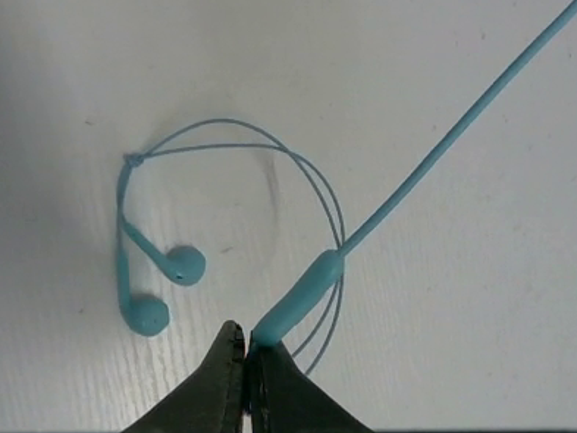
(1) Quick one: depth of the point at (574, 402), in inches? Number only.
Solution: 13.4
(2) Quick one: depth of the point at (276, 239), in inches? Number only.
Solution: 10.2
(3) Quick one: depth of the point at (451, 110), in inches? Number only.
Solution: 11.8
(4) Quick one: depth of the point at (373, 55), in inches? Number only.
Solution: 11.0
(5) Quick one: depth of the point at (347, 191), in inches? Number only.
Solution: 10.8
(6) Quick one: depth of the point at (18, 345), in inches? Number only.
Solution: 8.5
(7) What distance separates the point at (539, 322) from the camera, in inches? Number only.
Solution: 12.9
